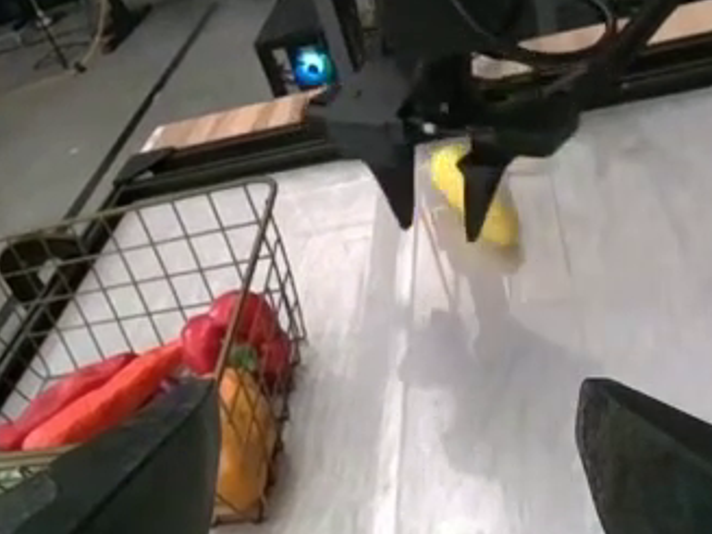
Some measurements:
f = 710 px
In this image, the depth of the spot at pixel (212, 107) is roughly 3.190 m.
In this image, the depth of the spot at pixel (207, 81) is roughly 3.481 m.
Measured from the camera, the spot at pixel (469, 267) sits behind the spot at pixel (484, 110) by 0.112 m.
